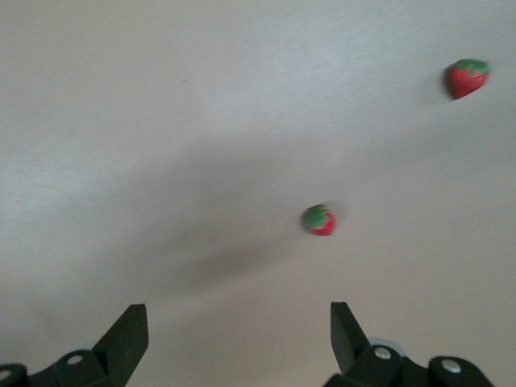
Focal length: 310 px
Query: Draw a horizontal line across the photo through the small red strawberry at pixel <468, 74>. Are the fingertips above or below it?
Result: below
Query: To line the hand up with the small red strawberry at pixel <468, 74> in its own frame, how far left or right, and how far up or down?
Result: right: 210 mm, up: 158 mm
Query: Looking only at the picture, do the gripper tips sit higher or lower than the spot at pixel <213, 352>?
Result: higher
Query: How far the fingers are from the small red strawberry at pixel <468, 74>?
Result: 301 mm
